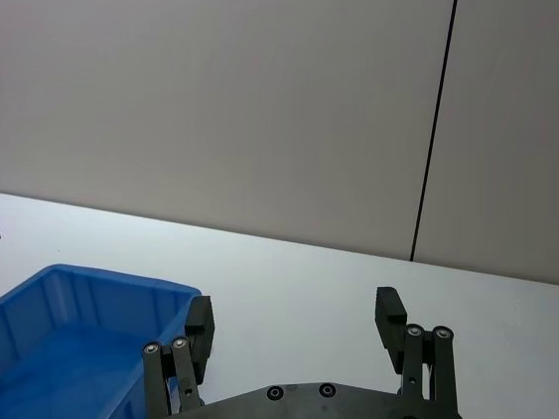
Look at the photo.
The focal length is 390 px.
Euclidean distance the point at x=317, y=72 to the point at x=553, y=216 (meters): 0.359
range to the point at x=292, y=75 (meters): 0.529
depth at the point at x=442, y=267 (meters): 0.559
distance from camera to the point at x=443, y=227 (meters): 0.547
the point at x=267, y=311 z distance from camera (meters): 0.465
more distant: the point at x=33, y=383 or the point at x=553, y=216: point at x=553, y=216
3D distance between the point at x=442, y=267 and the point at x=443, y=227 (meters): 0.059
